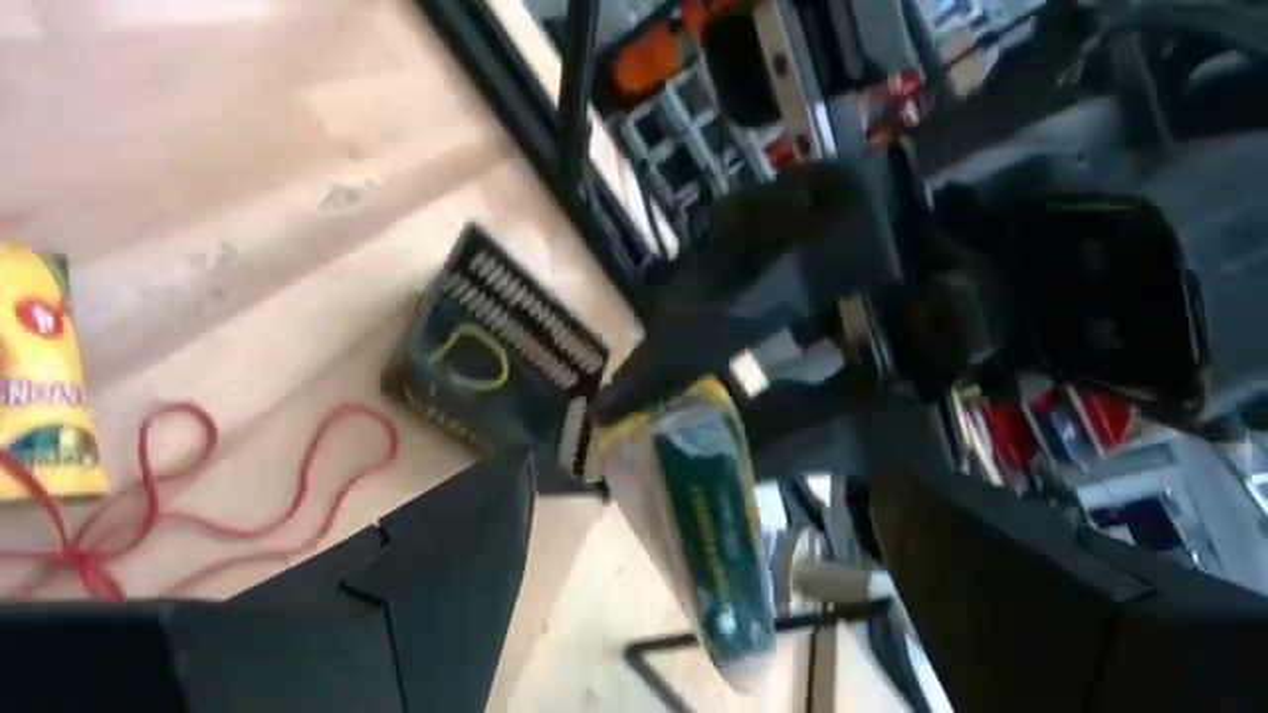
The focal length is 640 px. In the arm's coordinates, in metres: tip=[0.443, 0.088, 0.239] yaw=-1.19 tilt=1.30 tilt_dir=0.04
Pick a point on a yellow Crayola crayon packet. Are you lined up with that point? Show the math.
Yellow Crayola crayon packet: pixel (46, 418)
Going straight down, the gripper lands at: (667, 483)
Gap right in the picture ≈ -0.073 m
Gap up in the picture ≈ 0.067 m
Picture right, in the arm's axes = (cos(yaw), sin(yaw)) = (cos(-1.19), sin(-1.19)) = (0.372, -0.928)
Picture up, in the arm's axes = (-sin(yaw), cos(yaw)) = (0.928, 0.372)
Move = gap right * picture right + gap up * picture up = -0.073 * (0.372, -0.928) + 0.067 * (0.928, 0.372) = (0.035, 0.093) m
New position = tip + move = (0.443, 0.088) + (0.035, 0.093) = (0.478, 0.181) m
Distance to move = sqrt(0.035^2 + 0.093^2) = 0.099 m
Lined up (within 0.02 m)? 0.099 >= 0.02, so no
